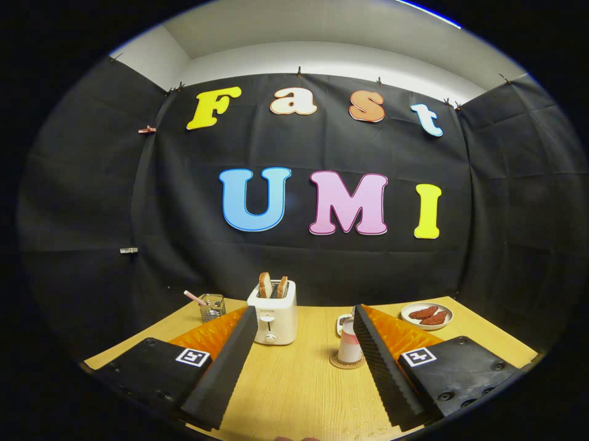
Q1. how much farther is pixel 202,240 compared to the coaster at 343,365
A1. 0.444 m.

Q2. Can you tell if the toaster at 273,312 is more than 1 m away from the camera? Yes or no?
A2. No.

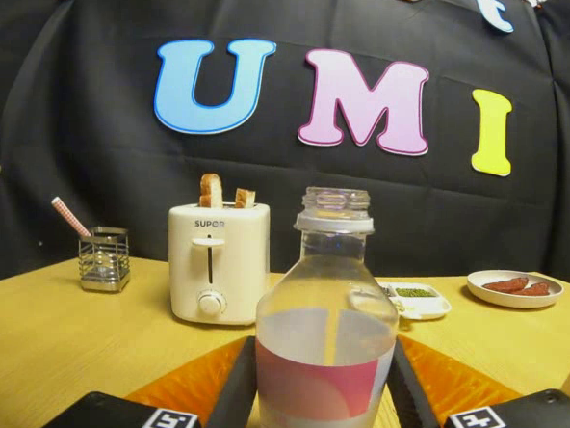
Q3. how much farther is the toaster at 217,264 compared to the bottle at 328,355
A3. 0.242 m.

Q4. Can you tell if pixel 208,114 is more than 0.88 m away from the camera? Yes or no?
A4. No.

